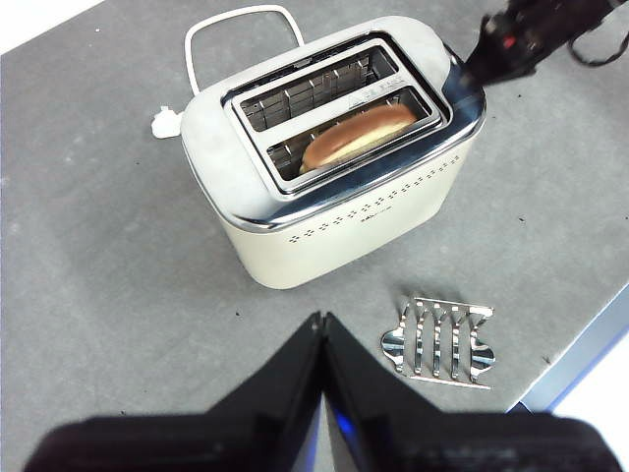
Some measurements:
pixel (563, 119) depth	598mm
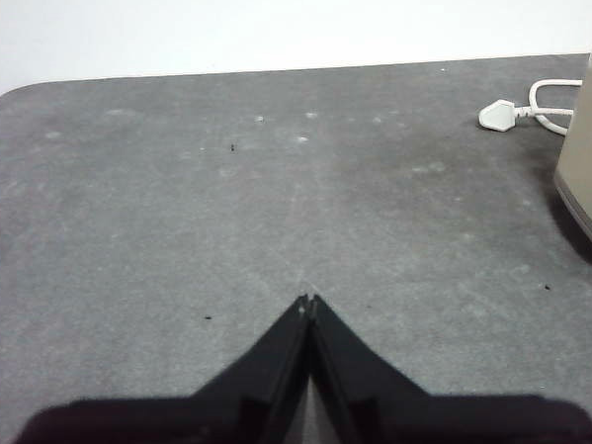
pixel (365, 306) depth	282mm
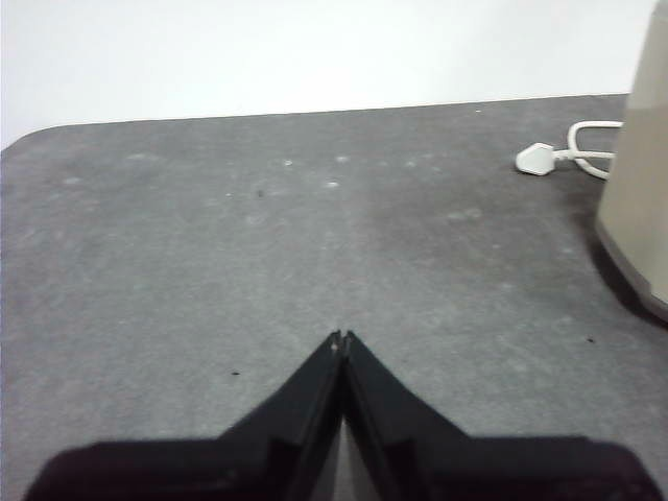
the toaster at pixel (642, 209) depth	307mm
